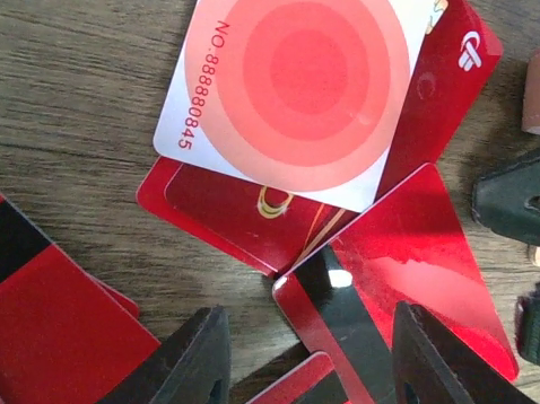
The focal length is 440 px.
- Does moving the white card near (311, 19) leftward, as the camera sees it, eat into the gap between it and the red card near (403, 252)?
- No.
- Suppose the red card near (403, 252) is moved to where the white card near (311, 19) now sits. Which way does it go in the image, left or right?
- Left.
